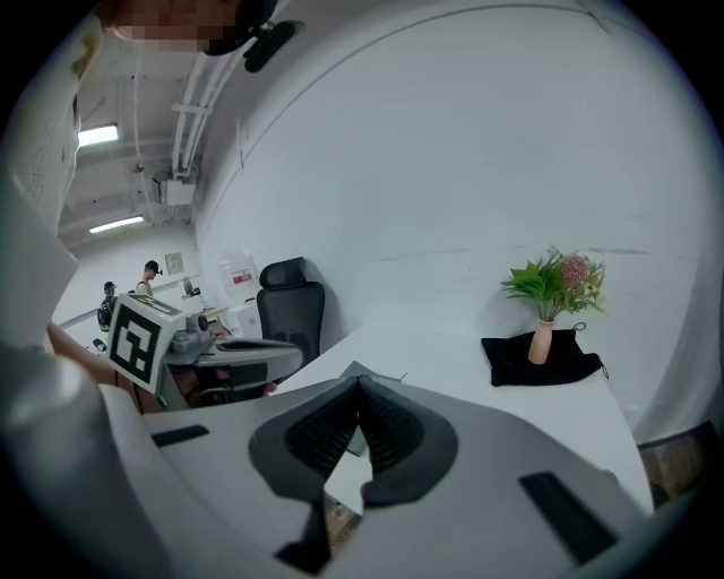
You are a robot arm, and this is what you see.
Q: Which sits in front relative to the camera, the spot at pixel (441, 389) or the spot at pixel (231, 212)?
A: The spot at pixel (441, 389)
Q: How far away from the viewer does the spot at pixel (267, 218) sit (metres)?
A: Roughly 1.043 m
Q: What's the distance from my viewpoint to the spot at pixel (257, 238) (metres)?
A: Roughly 1.185 m
